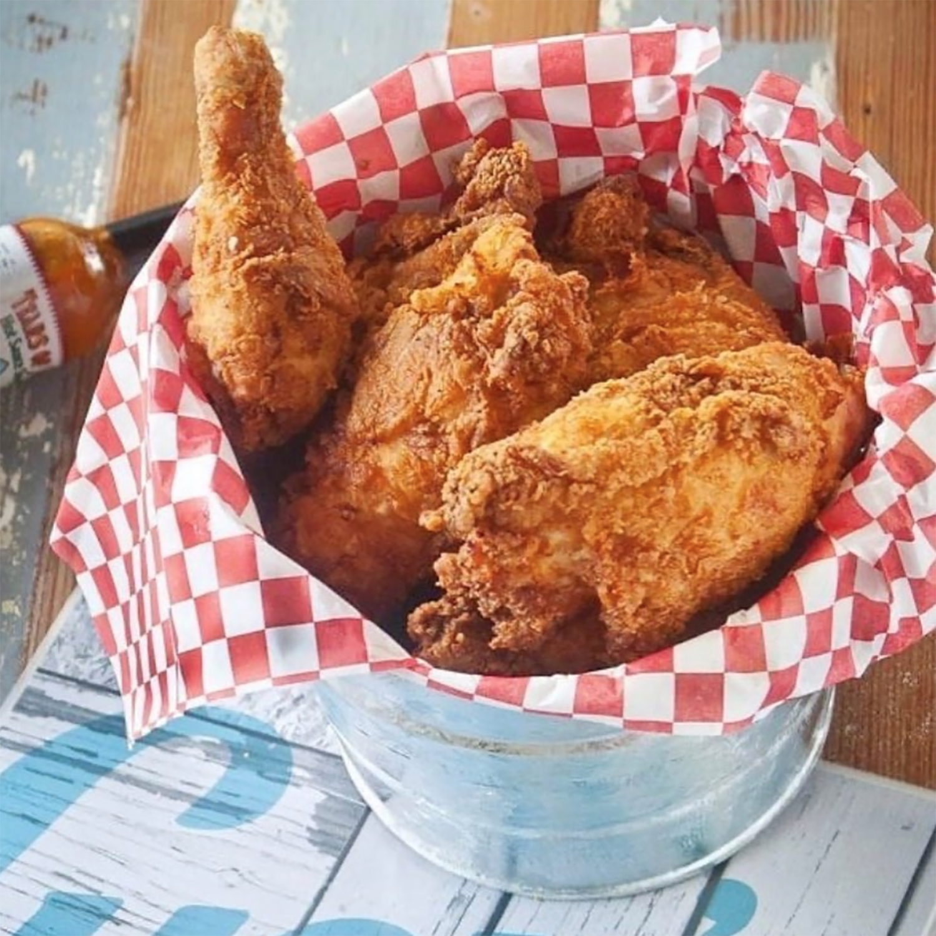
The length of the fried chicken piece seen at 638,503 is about 15.3 cm.
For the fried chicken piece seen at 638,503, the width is 7.3 cm.
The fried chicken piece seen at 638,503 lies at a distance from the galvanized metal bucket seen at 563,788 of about 12.7 cm.
